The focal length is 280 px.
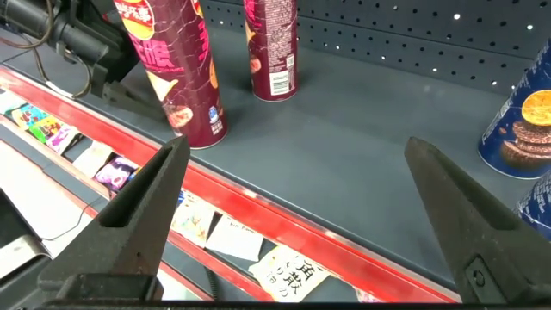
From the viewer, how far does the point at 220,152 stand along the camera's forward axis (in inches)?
12.90

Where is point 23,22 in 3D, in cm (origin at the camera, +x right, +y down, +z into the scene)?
(-27.6, -14.8, 31.3)

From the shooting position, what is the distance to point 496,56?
347mm

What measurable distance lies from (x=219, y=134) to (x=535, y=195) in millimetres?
278

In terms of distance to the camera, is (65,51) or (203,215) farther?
(203,215)

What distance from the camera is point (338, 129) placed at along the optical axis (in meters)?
0.34

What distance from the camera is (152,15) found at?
21.5 centimetres

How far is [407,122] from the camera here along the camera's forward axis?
13.28 inches

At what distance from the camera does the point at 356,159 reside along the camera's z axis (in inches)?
12.00

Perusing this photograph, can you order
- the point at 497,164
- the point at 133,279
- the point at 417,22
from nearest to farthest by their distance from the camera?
the point at 133,279
the point at 497,164
the point at 417,22

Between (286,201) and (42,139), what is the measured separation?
103.7 centimetres

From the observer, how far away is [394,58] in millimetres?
415

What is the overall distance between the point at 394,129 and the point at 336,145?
0.242 ft

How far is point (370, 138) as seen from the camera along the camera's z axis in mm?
324

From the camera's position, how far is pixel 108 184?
2.762ft

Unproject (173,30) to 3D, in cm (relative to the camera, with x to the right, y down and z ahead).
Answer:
(-8.1, -10.2, 22.7)

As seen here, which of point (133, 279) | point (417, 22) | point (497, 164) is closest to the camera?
point (133, 279)

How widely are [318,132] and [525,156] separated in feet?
0.65

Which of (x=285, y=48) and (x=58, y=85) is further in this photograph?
(x=58, y=85)

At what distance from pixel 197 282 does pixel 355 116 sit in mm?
922

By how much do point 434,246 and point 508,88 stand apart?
26.9 cm

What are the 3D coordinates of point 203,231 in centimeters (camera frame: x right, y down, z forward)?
(-17.4, 18.7, 70.3)

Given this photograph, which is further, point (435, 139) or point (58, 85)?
point (58, 85)
